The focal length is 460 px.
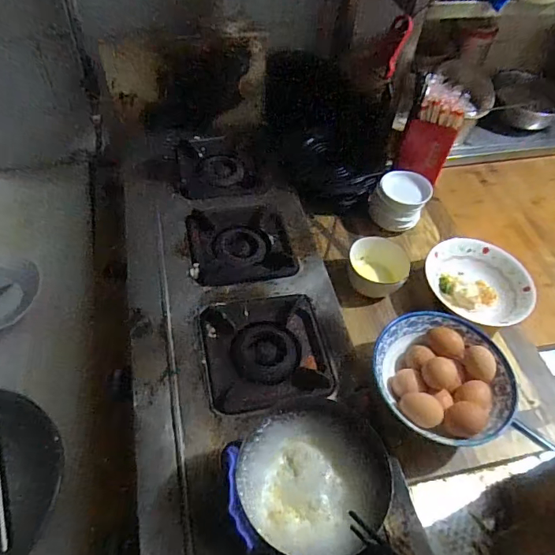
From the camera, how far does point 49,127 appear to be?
1.017 meters

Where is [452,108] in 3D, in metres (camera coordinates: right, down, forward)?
(0.318, -0.308, 0.829)

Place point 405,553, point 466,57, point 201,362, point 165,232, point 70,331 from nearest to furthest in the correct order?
point 405,553 < point 201,362 < point 165,232 < point 70,331 < point 466,57

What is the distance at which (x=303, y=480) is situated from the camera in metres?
0.513

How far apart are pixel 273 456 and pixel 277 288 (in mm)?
281

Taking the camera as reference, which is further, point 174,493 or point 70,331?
point 70,331

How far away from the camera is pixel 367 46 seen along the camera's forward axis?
0.917 m

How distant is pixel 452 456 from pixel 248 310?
13.87 inches

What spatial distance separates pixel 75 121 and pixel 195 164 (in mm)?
330

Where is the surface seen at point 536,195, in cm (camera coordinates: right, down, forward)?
(59.3, -18.7, 104.1)

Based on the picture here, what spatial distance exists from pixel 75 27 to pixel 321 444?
3.048ft

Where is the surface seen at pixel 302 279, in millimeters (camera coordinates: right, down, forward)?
(41, 3, 750)

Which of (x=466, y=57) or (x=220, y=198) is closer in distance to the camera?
(x=220, y=198)

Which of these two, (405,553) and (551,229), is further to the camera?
(551,229)

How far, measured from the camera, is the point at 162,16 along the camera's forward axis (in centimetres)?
87.5

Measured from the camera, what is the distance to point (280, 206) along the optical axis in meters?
0.847

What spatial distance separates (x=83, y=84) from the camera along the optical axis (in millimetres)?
996

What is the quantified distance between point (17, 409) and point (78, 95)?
2.267ft

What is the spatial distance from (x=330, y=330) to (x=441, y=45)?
0.790 meters

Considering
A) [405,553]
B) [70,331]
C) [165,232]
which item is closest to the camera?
[405,553]

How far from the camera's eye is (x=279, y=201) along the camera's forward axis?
0.859 m

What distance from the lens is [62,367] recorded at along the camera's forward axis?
0.865m

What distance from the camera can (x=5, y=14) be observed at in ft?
2.861
